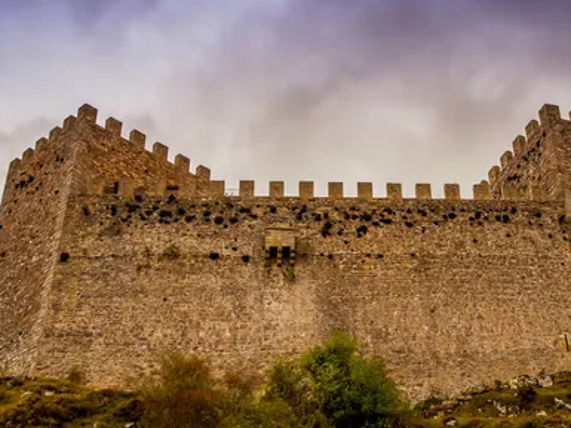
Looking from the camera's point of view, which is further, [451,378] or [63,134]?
[63,134]

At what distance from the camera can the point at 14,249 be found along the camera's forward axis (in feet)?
113

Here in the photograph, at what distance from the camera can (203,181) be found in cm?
3847

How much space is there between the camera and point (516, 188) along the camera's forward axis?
3718cm

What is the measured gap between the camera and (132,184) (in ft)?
114

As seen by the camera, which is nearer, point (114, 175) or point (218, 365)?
point (218, 365)

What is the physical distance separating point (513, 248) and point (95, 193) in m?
16.0

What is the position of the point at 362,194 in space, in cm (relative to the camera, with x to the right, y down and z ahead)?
(300, -75, 3404)

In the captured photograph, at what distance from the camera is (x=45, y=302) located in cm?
3138

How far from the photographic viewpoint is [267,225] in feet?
108

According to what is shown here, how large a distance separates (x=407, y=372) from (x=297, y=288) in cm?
497

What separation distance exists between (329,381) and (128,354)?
26.9 ft

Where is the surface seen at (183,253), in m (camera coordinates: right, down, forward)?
(-3.73, 1.46, 32.36)

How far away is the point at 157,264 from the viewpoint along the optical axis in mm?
32176

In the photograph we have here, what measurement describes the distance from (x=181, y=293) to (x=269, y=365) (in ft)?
13.7

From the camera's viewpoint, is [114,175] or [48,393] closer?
[48,393]

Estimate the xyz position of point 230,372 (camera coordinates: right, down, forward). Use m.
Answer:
(-1.84, 5.35, 29.74)

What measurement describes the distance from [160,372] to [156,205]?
7.12 metres

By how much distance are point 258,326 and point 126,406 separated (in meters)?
5.60

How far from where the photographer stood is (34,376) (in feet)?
98.0

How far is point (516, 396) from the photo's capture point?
27654mm
